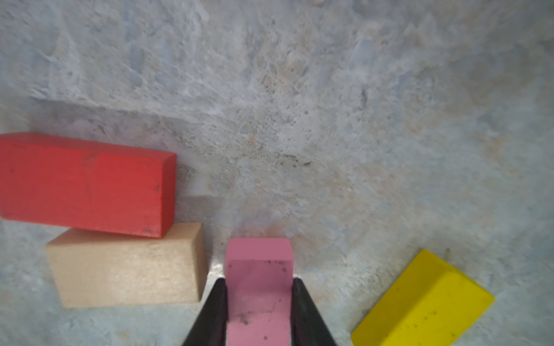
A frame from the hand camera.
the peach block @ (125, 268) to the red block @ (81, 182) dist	0.04 m
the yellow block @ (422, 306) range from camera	0.10 m
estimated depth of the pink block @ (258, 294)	0.09 m
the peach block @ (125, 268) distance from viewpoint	0.08 m
